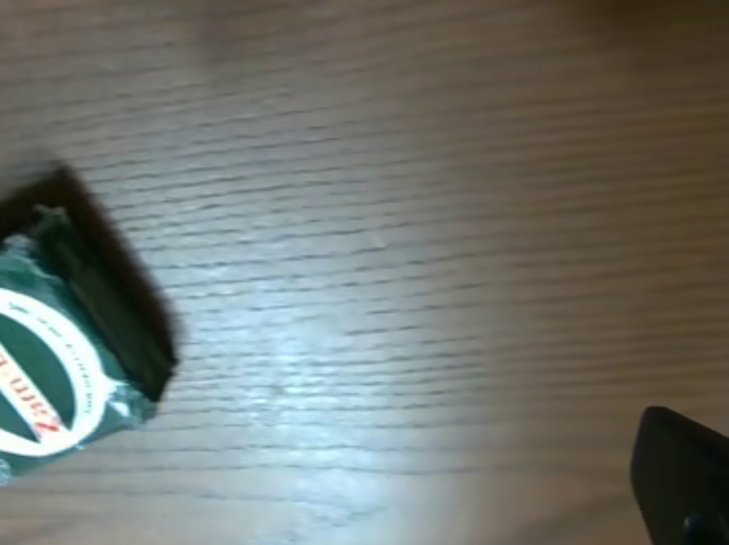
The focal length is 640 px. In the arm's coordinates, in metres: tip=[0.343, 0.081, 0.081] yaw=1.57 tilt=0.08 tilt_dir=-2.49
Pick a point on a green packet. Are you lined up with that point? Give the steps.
Green packet: pixel (16, 370)
Spot straight below the gripper: (307, 252)
Gap right in the picture ≈ -0.079 m
Gap up in the picture ≈ -0.027 m
Picture right, in the arm's axes = (cos(yaw), sin(yaw)) = (cos(1.57), sin(1.57)) = (0.001, 1.000)
Picture up, in the arm's axes = (-sin(yaw), cos(yaw)) = (-1.000, 0.001)
Move = gap right · picture right + gap up · picture up = -0.079 · (0.001, 1.000) + (-0.027) · (-1.000, 0.001) = (0.027, -0.079) m
Goal = tip + move = (0.343, 0.081) + (0.027, -0.079) = (0.370, 0.002) m
Distance to move = √(0.027² + (-0.079)²) = 0.083 m
Lined up (within 0.02 m)? 0.083 ≥ 0.02, so no
